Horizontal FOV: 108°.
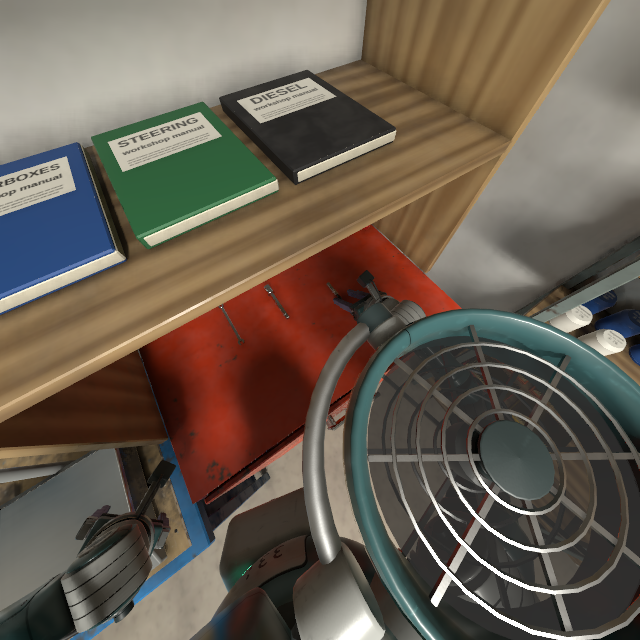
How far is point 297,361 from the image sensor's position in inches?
23.39

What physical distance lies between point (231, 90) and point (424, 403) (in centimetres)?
61.8

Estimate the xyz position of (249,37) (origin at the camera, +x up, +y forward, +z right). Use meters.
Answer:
(0.491, 0.401, -0.123)

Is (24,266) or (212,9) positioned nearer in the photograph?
(24,266)

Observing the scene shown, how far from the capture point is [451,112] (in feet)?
1.375

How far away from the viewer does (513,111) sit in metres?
0.360

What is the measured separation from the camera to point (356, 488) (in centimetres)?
15.1

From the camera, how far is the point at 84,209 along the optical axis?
291 mm

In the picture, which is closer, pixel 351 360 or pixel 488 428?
pixel 488 428

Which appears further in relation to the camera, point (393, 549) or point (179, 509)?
point (179, 509)

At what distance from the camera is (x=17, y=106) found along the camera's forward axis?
32.4 cm

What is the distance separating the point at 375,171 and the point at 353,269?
1.226 ft

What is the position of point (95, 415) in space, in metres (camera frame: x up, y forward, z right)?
(-0.158, 0.380, -0.370)

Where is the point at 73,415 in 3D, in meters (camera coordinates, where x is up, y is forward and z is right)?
(-0.143, 0.346, -0.370)

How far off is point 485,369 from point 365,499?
0.451 feet

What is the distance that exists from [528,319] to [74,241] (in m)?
0.479

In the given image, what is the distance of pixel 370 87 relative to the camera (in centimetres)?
46.4

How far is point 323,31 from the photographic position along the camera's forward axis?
0.451 m

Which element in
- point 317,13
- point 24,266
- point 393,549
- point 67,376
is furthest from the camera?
point 317,13

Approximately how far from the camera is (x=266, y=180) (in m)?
0.310

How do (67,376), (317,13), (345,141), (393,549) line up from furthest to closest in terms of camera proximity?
(317,13)
(345,141)
(67,376)
(393,549)

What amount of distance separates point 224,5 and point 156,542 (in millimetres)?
805

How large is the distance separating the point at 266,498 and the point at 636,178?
6.446 ft
